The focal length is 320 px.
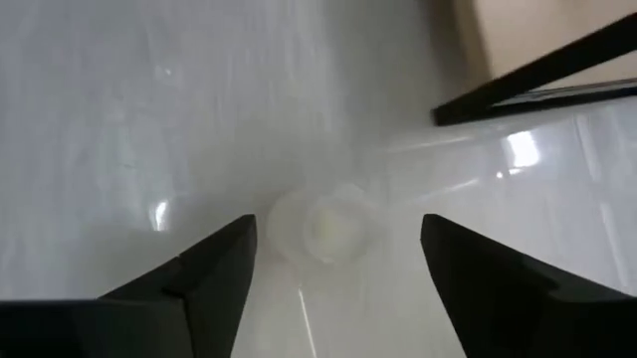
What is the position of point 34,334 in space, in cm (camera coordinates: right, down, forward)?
(-2.9, 1.6, 3.3)

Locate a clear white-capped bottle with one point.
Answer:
(325, 228)

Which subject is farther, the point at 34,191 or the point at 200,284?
the point at 34,191

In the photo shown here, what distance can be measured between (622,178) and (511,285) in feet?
0.801

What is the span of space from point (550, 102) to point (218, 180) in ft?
0.599

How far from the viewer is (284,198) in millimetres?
162

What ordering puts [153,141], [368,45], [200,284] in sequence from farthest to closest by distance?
[368,45] > [153,141] > [200,284]

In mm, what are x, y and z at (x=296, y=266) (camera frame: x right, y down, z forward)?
(-10, 44, 160)

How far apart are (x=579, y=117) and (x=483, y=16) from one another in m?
0.132

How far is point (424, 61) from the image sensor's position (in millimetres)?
195

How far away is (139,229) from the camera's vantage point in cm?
14.3

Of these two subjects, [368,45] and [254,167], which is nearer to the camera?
[254,167]

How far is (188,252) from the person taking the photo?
0.248 ft

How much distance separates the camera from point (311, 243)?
0.535 ft

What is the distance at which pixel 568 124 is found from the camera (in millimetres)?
221

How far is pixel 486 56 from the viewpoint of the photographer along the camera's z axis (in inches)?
5.93

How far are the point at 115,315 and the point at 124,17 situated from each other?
0.160 m

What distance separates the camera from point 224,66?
0.531 ft
